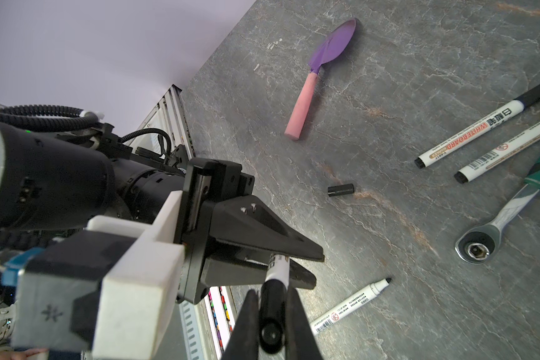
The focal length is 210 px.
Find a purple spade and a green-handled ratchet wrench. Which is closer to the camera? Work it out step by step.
Purple spade: pixel (329, 50), depth ≈ 33.5 cm
Green-handled ratchet wrench: pixel (477, 245), depth ≈ 20.2 cm
Comparison: 20.2 < 33.5
Closer: green-handled ratchet wrench
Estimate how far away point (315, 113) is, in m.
0.349
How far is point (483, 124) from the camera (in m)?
0.228
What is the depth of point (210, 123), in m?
0.496
